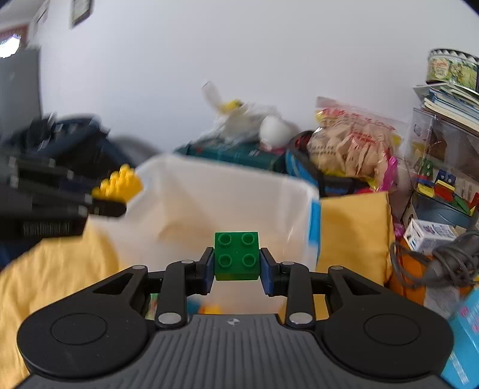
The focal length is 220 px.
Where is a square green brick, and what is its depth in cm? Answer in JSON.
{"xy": [236, 250], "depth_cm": 12.7}
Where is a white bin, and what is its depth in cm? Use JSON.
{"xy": [190, 197], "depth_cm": 39.2}
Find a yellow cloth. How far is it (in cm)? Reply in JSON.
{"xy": [57, 268], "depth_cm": 29.4}
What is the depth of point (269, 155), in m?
0.573
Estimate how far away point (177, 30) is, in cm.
62.7
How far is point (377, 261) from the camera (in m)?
0.320
